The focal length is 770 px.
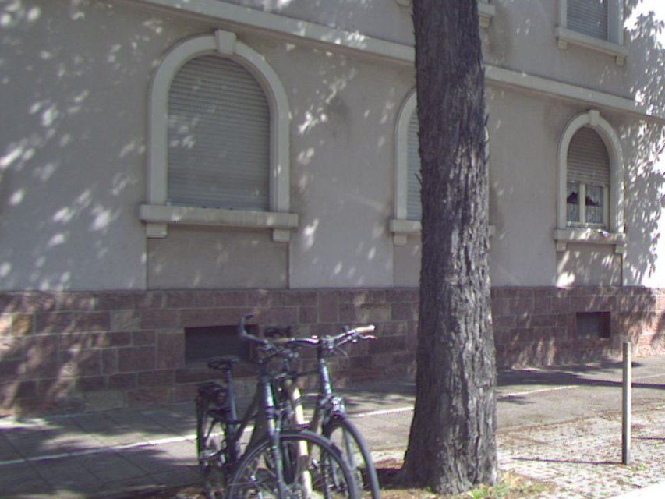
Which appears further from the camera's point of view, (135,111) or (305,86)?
(305,86)

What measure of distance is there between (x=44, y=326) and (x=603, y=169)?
847 centimetres

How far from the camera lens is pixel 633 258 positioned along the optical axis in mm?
12233

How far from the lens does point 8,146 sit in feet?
25.4

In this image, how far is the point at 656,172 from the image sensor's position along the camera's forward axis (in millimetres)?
12604

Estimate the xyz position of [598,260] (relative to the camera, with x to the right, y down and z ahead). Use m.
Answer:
(4.24, 0.15, 11.84)

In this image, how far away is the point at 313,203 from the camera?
366 inches

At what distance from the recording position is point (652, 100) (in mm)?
12474

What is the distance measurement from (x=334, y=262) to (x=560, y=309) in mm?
3874

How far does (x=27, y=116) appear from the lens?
307 inches

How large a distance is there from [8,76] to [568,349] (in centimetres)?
797

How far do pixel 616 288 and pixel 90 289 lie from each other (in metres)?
7.91

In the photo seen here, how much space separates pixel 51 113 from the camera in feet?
25.9

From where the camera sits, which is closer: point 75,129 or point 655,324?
point 75,129

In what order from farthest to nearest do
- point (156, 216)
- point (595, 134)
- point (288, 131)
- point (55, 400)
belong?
point (595, 134) → point (288, 131) → point (156, 216) → point (55, 400)

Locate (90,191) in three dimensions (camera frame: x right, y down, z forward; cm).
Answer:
(-230, -54, 810)

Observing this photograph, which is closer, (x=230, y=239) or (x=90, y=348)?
(x=90, y=348)

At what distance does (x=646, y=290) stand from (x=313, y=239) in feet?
20.6

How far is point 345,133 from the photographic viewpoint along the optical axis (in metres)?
9.51

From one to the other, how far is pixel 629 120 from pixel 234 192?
7.01 meters

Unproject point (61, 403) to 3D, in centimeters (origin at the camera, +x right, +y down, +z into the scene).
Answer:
(-249, 140, 785)

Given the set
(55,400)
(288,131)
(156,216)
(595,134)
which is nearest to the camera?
(55,400)

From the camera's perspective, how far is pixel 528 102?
36.3ft
